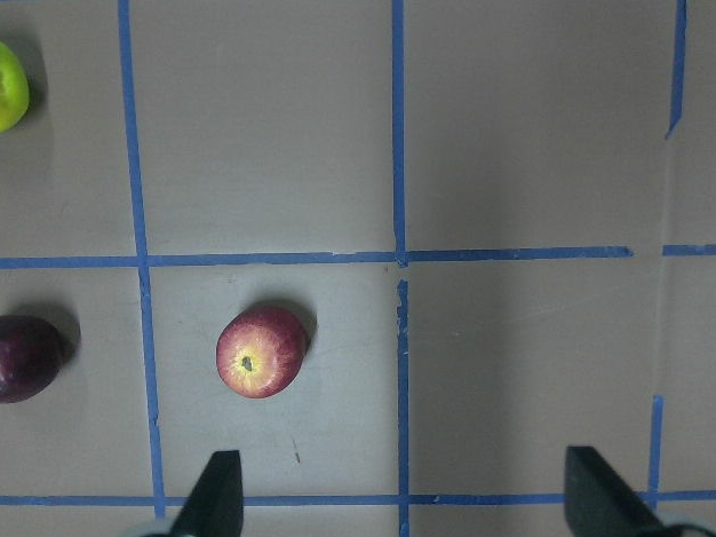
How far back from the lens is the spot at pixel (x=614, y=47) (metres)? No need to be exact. 0.46 metres
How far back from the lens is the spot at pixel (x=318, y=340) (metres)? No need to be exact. 0.50 metres
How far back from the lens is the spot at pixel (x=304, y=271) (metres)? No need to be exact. 0.49 metres
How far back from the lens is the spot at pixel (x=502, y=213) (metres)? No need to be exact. 0.48 metres
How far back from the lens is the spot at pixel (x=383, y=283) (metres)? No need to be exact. 0.49 metres
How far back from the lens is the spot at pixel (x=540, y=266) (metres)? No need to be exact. 0.48 metres
